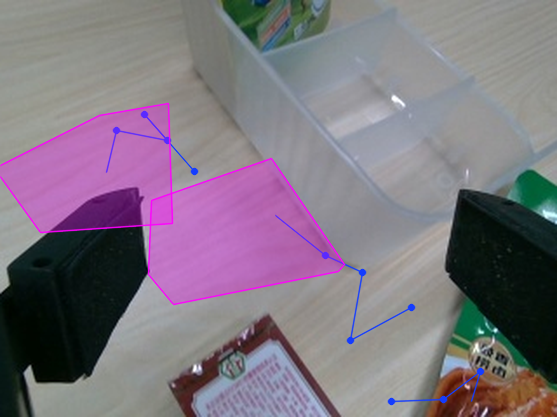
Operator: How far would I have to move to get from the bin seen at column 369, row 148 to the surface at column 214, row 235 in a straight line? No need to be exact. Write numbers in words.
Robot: Twelve centimetres
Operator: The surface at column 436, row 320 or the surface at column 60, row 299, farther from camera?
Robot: The surface at column 436, row 320
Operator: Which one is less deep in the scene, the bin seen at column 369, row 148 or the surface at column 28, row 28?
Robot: The bin seen at column 369, row 148
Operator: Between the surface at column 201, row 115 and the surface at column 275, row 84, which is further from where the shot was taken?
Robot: The surface at column 201, row 115
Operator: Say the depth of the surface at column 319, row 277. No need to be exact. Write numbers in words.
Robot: Twenty-three centimetres
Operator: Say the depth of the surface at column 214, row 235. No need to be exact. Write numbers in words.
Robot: Twenty-three centimetres
